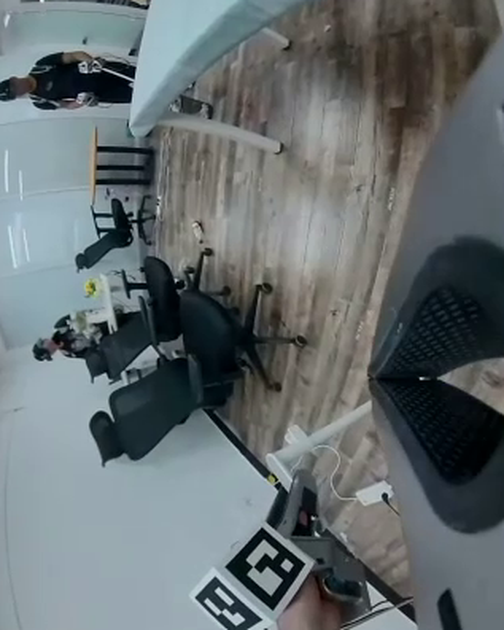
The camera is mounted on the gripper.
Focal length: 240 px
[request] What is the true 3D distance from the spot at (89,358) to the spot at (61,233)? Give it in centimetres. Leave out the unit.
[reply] 243
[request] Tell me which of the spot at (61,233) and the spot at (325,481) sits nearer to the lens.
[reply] spot at (325,481)
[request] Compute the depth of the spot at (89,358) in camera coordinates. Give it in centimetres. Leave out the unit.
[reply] 168
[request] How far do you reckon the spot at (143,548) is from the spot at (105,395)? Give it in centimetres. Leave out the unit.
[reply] 180
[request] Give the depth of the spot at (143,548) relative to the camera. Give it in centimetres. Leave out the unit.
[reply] 101
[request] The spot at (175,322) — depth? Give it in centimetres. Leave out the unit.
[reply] 165
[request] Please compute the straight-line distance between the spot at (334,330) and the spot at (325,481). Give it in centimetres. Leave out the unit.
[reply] 96
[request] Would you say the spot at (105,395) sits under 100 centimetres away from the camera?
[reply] No.
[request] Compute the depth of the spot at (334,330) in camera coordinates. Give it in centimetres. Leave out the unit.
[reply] 113
